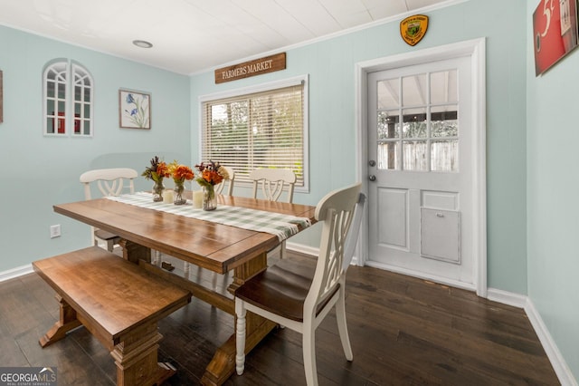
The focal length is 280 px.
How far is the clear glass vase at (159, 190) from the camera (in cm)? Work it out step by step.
Endpoints: (159, 180), (157, 202)
True size ≈ 17.3 cm
Size in the image = sqrt((159 - 157)^2 + (202 - 180)^2) = 22 px
Depth = focal length * true size / size in the image = 280 * 17.3 / 22 = 220.2 cm
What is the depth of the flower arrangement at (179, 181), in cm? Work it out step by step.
Endpoints: (175, 161), (182, 204)
True size ≈ 31.1 cm
Size in the image = sqrt((182 - 175)^2 + (204 - 161)^2) = 44 px
Depth = focal length * true size / size in the image = 280 * 31.1 / 44 = 197.9 cm
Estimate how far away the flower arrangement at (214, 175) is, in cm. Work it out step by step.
Endpoints: (196, 177), (229, 177)
True size ≈ 21.1 cm
Size in the image = 229 - 196 = 33 px
Depth = focal length * true size / size in the image = 280 * 21.1 / 33 = 179.0 cm
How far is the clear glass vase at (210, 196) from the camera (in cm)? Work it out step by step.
Endpoints: (210, 185), (209, 210)
True size ≈ 17.2 cm
Size in the image = sqrt((210 - 209)^2 + (210 - 185)^2) = 25 px
Depth = focal length * true size / size in the image = 280 * 17.2 / 25 = 192.6 cm
